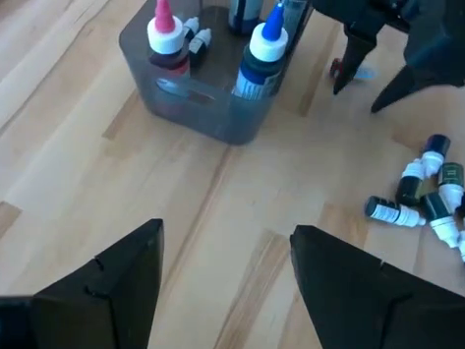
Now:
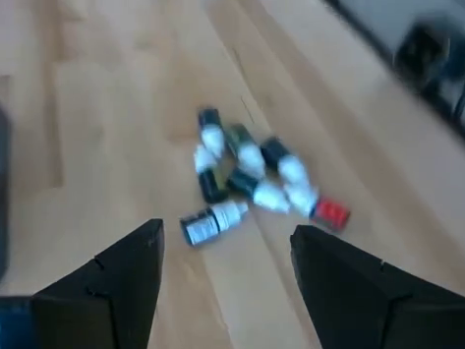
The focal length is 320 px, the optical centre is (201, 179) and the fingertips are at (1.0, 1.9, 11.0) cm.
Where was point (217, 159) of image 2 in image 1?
[425, 178]
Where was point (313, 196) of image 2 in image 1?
out of view
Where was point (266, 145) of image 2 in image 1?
out of view
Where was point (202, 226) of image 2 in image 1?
[387, 211]
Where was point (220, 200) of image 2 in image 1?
[409, 205]
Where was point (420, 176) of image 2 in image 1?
out of view
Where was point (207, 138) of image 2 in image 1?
[428, 158]
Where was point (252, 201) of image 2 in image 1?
[430, 221]
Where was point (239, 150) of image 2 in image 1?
[446, 183]
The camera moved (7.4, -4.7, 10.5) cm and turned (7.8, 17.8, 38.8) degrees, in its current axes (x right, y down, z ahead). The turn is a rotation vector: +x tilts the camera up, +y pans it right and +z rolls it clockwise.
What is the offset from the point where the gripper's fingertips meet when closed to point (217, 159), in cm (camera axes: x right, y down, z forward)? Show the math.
In image 1: (425, 178)
Lens distortion: small
Corrected for the turn = (425, 178) rotated by (-7.8, -17.8, -38.8) degrees = (276, 126)
Parallax in x = 276 − 217 = 59 px
Pixels from centre = 276 − 201 = 75 px
Depth = (focal length × move right − pixels from centre × move ahead) / parallax = (320 × 7.4 − 75 × 10.5) / 59 = (2368 − 787.5) / 59 = 1580.5 / 59 = 26.8 cm
Right of the camera = (x − centre x) × depth / focal length = (217 − 201) × 26.8 / 320 = 1.3 cm
Down from the camera = (y − centre y) × depth / focal length = (159 − 179) × 26.8 / 320 = -1.7 cm
Offset = (right, down, depth) − fingertips = (1.3, -1.7, 26.8) − (1.0, 1.9, 11.0) = (0.3, -3.6, 15.8) cm
Between the fingers? no
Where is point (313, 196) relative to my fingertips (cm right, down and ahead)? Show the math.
In image 1: out of view, so can't triangulate
Depth by eye ≈ 23.5 cm
Right of the camera = (x − centre x) × depth / focal length = (313 − 201) × 23.5 / 320 = 8.2 cm
Down from the camera = (y − centre y) × depth / focal length = (196 − 179) × 23.5 / 320 = 1.2 cm
Offset = (right, down, depth) − fingertips = (8.2, 1.2, 23.5) − (1.0, 1.9, 11.0) = (7.2, -0.7, 12.5) cm
Between the fingers? no
